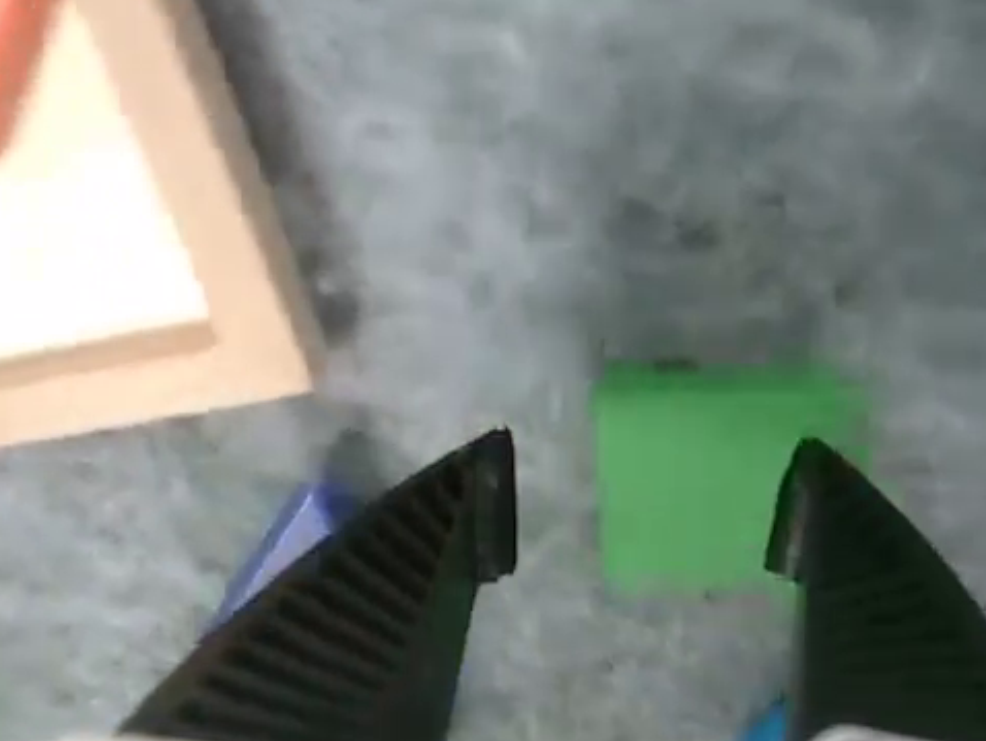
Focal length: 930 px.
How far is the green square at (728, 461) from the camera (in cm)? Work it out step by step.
True size ≈ 3.3 cm
Edge pixels: (728, 368), (728, 589)
Apparent size = 589 - 368 = 221 px
Depth = focal length × true size / apparent size = 930 × 3.3 / 221 = 13.9 cm
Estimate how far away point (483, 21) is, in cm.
11.3
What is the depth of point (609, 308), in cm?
12.9
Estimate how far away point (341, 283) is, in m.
0.130
